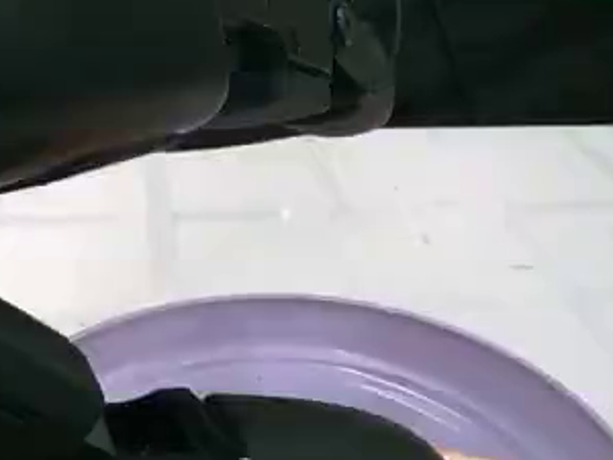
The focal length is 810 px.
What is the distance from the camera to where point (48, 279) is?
1.154 ft

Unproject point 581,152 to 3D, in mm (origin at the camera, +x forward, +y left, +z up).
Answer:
(531, -172, 48)

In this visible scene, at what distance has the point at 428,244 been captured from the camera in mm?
406

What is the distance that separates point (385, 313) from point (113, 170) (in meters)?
0.230

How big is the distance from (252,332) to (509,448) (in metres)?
0.097

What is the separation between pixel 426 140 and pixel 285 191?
0.125 meters

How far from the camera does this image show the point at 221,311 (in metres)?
0.288

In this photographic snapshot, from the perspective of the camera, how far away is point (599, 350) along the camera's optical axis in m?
0.331

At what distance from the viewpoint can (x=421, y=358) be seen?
28.3 centimetres

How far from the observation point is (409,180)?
47.4cm

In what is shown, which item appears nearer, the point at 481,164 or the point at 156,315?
the point at 156,315

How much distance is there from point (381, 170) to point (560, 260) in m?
0.126

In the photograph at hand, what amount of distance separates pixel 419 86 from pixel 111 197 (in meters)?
0.389

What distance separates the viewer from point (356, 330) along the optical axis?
292mm

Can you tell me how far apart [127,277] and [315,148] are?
7.48 inches

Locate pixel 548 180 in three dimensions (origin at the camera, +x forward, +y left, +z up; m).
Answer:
(0.486, -0.139, 0.027)

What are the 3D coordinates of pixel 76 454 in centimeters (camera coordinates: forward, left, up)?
(9.4, 2.8, -2.7)

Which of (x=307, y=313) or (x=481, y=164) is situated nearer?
(x=307, y=313)

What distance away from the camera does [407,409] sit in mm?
272

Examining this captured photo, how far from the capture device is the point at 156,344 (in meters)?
0.277
